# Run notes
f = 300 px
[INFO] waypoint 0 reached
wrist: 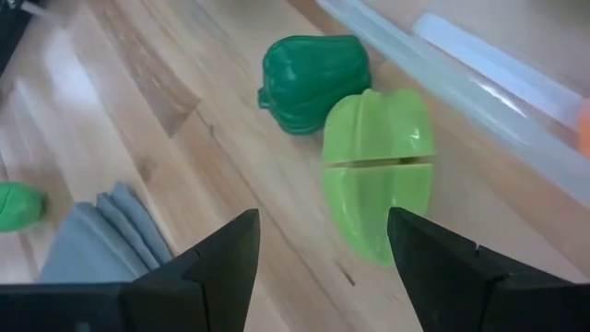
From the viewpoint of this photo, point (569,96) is 12.4 cm away.
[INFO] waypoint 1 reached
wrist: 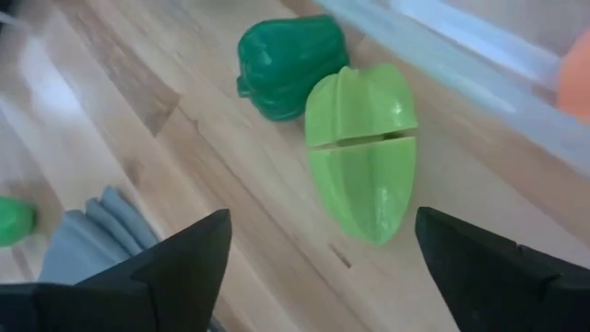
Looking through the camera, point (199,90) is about 20.9 cm away.
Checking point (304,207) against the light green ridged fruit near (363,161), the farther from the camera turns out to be point (304,207).
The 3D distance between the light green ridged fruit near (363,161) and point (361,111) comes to 2.1 cm.
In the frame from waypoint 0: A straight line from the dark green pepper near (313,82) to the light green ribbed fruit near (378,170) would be 5.1 cm long.
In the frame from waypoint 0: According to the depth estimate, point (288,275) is 17.7 cm from the camera.
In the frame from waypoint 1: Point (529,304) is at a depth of 6.1 cm.
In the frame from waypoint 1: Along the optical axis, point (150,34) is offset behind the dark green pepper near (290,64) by 9.7 cm.
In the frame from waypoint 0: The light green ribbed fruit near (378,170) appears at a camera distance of 12.7 cm.
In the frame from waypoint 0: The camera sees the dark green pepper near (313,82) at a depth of 14.0 cm.
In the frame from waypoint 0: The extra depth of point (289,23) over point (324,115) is 4.3 cm.
